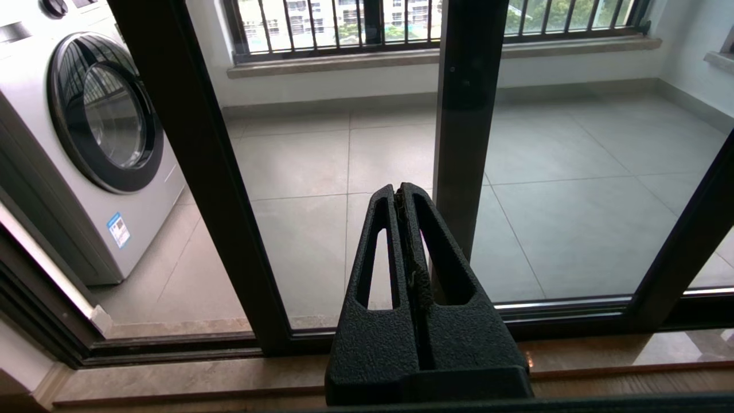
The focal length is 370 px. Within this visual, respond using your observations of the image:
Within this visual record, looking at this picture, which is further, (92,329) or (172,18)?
(92,329)

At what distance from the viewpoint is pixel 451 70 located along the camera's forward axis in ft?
1.850

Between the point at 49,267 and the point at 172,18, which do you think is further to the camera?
the point at 49,267

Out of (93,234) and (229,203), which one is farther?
(93,234)

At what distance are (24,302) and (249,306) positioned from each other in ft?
1.808

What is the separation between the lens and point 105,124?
1168 millimetres

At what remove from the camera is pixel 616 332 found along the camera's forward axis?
1058 mm

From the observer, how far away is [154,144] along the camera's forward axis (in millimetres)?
1410

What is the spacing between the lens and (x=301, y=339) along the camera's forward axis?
97.7 centimetres

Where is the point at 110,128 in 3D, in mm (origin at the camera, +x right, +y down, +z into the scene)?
(-847, -265, 1195)

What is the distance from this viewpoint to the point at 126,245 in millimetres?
1271

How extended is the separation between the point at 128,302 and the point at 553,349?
4.495 ft

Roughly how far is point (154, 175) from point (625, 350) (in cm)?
168.5

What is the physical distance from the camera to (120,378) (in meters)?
0.985

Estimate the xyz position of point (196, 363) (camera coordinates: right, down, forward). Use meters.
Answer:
(-0.473, 0.425, 1.004)

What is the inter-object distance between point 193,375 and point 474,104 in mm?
970

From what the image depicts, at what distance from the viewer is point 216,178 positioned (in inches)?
24.39

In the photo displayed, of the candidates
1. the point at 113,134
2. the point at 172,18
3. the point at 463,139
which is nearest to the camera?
the point at 172,18

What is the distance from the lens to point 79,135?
1.035 meters

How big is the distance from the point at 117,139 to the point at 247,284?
0.830 metres

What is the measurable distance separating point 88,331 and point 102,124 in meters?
0.632

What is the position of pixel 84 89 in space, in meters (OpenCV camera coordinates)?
(-0.834, -0.351, 1.064)

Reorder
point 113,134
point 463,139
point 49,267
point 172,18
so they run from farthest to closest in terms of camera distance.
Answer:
point 113,134
point 49,267
point 463,139
point 172,18
